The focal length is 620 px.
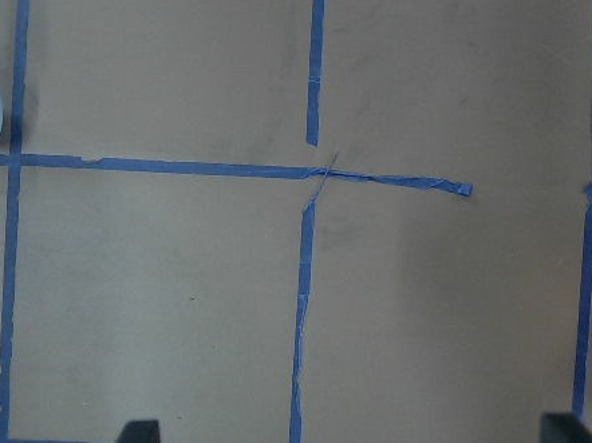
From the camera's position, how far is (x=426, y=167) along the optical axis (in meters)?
0.52

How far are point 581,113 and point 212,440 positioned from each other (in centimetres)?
41.4

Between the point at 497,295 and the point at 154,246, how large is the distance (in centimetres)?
29.0

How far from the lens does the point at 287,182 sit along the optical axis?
0.52 m

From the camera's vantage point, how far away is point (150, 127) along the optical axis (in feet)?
1.68

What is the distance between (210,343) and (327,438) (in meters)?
0.13

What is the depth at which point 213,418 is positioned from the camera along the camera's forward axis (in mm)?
525

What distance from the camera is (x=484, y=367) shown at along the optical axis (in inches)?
20.70

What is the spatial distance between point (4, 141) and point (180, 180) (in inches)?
5.83

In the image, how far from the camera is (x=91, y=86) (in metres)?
0.51

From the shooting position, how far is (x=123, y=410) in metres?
0.52

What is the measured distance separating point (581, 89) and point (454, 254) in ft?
0.57

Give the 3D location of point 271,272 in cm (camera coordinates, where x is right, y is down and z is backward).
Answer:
(-2.1, 4.2, -52.0)

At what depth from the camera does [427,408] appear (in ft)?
1.73

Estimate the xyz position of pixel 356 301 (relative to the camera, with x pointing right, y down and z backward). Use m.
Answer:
(0.051, 0.067, -0.522)

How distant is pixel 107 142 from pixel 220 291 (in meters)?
0.15

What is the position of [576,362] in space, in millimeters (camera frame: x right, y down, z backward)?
(237, 119, -527)

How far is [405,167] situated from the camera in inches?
20.37
